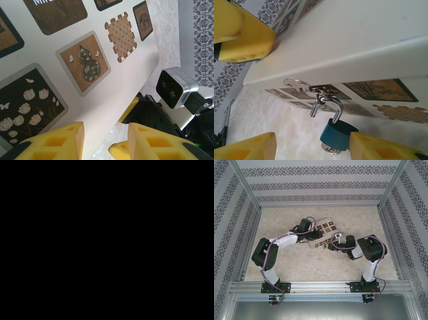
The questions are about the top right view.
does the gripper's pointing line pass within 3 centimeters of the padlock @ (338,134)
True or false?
True.
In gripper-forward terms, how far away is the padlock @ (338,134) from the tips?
8 millimeters.
